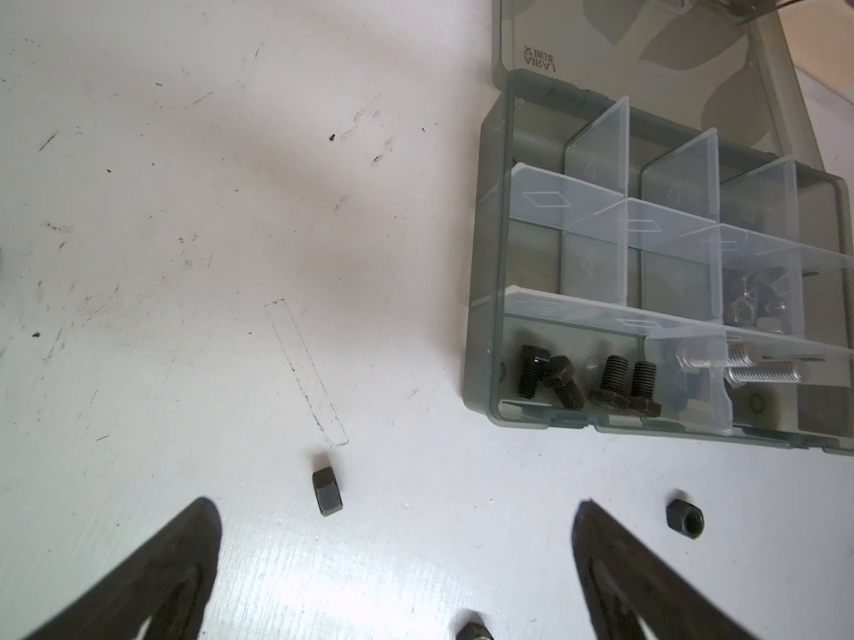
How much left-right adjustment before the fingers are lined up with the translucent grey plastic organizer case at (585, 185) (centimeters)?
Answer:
right 11 centimetres
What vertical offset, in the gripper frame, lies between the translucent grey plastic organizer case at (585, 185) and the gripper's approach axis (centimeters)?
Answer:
up 6 centimetres
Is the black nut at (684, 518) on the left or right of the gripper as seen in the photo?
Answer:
right
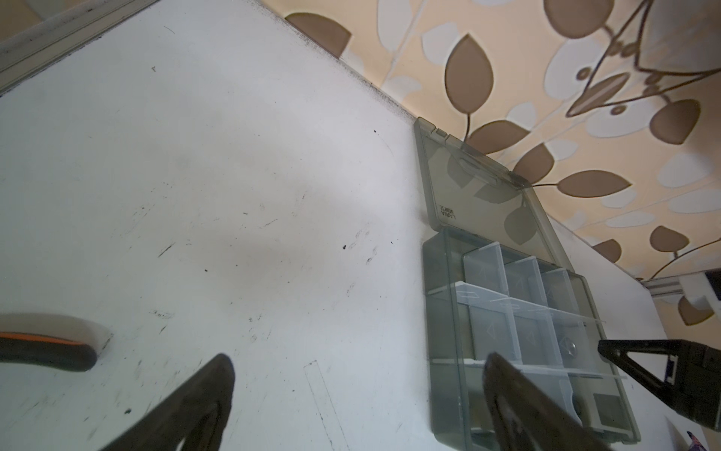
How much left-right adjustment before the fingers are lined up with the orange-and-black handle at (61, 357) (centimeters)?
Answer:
left 17 centimetres
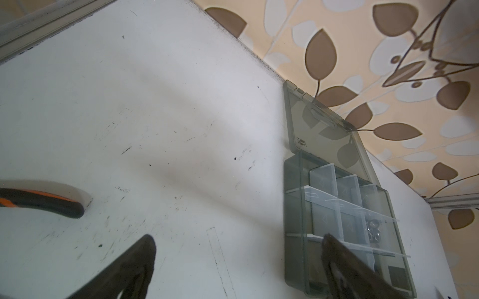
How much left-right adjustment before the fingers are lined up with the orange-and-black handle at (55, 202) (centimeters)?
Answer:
left 16 centimetres
